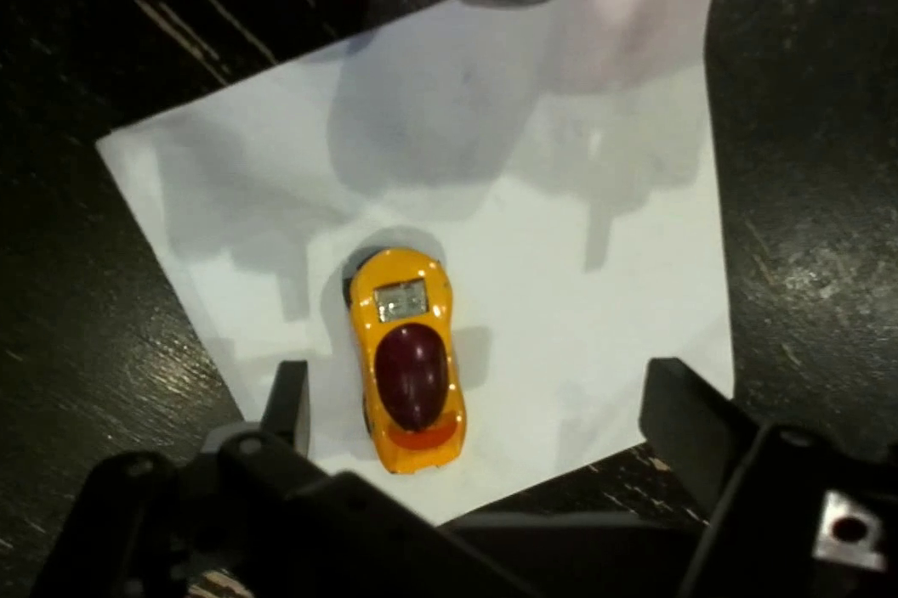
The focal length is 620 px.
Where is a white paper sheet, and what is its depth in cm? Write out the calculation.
Position in the image: (577, 252)
Endpoints: (209, 353), (714, 153)
Size in pixels = sqrt((714 - 209)^2 + (353 - 153)^2) = 543 px
Real size ≈ 16.7 cm
Depth = focal length * real size / size in pixels = 620 * 16.7 / 543 = 19.1 cm
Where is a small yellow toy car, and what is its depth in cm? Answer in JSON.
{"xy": [412, 363], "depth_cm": 18.3}
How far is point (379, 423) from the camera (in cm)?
19.1
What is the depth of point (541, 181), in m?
0.186
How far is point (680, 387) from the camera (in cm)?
14.0
